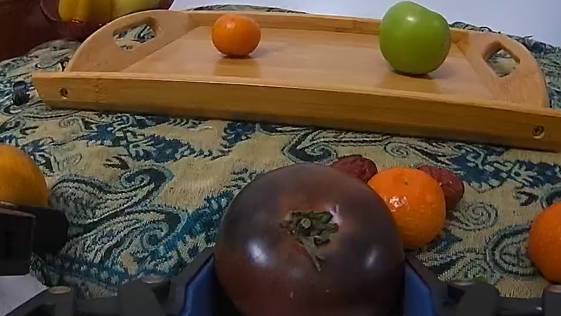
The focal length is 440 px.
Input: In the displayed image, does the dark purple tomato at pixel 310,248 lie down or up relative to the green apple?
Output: Down.
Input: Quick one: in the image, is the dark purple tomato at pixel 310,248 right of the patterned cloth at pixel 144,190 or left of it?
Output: Right.
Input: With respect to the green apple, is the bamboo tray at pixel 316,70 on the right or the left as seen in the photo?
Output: Left.
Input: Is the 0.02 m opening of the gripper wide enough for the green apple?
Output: No.
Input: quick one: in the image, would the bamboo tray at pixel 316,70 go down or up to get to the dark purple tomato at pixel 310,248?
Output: Down.
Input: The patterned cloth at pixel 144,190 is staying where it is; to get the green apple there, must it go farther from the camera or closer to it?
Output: Closer.
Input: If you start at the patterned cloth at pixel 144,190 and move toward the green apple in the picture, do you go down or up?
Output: Up.
